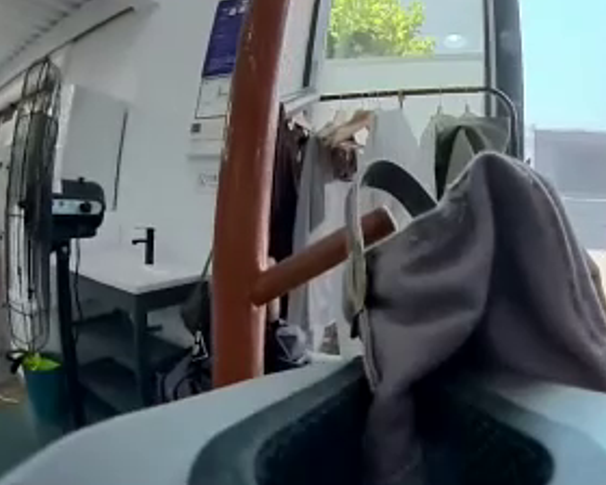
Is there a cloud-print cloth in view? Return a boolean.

false

cloth visible? Return a boolean.

true

